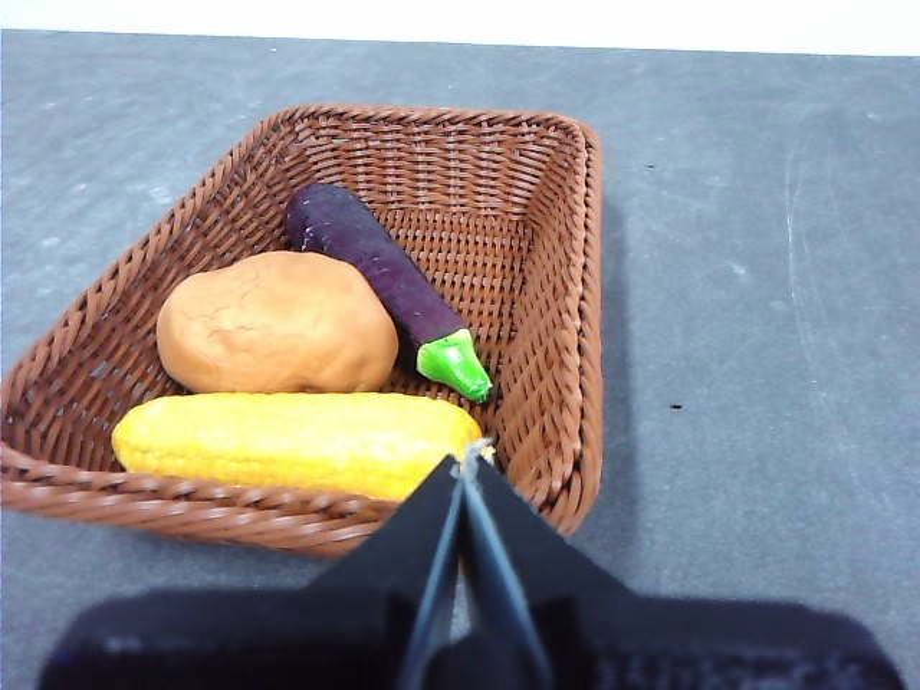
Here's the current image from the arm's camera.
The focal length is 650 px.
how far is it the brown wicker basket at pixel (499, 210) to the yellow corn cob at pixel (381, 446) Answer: Approximately 218 mm.
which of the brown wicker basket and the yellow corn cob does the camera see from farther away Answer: The brown wicker basket.
